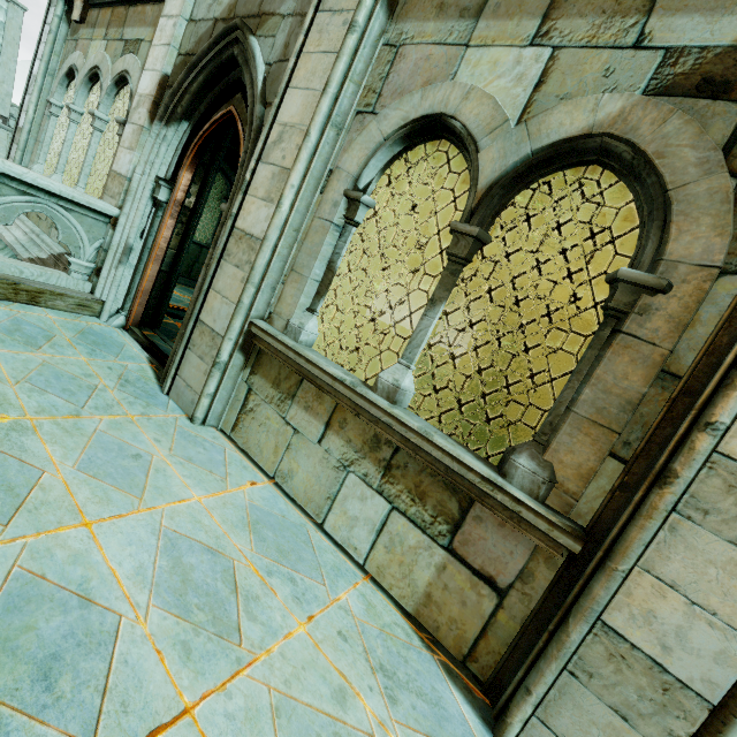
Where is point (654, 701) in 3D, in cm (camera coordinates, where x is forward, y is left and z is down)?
(149, -115, 134)

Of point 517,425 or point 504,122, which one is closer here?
point 504,122

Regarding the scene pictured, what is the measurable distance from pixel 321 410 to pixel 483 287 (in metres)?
13.6

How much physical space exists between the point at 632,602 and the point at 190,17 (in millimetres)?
6094

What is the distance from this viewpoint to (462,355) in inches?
1180

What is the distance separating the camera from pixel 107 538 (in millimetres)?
1813

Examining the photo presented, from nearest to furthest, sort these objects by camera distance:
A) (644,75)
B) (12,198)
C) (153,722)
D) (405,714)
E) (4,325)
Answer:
(153,722) < (405,714) < (644,75) < (4,325) < (12,198)

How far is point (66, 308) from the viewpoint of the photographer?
4160 millimetres

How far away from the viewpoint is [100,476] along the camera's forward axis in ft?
7.09

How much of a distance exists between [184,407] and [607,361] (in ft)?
10.5

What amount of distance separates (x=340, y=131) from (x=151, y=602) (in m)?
3.18

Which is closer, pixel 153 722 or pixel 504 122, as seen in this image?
pixel 153 722

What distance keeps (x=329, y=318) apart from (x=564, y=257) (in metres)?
13.6

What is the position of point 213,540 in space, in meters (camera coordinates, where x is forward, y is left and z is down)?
(2.09, 0.88, 0.98)

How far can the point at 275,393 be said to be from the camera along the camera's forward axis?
294 centimetres

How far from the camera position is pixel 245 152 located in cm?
326

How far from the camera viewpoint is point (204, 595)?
1.76 metres

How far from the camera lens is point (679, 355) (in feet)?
5.47

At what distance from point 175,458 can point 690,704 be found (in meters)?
2.95

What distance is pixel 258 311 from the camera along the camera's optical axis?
308cm

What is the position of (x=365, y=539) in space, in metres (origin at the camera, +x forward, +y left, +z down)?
(2.41, 0.02, 1.12)

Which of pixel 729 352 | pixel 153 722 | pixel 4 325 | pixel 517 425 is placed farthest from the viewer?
pixel 517 425

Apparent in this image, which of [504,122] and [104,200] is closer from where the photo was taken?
[504,122]
